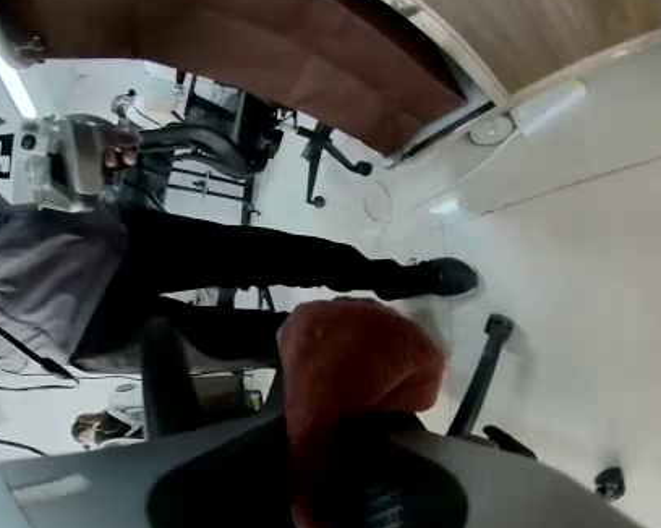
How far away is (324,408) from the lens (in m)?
0.081

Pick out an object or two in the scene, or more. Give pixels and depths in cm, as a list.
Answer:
- rust-red cloth (352,370): 8.8 cm

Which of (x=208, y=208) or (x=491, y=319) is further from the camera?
(x=208, y=208)

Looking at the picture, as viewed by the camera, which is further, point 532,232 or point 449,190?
point 449,190

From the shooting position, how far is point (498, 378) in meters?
0.498

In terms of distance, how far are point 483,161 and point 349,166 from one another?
1.834ft

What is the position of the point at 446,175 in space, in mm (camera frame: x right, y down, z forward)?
(355, -274, 708)

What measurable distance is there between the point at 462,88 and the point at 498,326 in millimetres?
526

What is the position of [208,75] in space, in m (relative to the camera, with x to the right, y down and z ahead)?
(-0.225, -0.369, 0.381)

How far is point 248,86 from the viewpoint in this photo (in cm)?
41.9

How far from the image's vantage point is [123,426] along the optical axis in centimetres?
121.2

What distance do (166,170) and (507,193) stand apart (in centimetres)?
331.1

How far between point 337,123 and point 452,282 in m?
0.476

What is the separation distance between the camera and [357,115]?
508mm

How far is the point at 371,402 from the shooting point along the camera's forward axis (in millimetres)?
85

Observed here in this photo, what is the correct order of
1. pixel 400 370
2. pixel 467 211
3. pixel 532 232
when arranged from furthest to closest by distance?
pixel 467 211 > pixel 532 232 > pixel 400 370

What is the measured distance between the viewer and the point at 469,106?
45.1 centimetres

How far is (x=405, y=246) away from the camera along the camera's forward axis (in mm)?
827
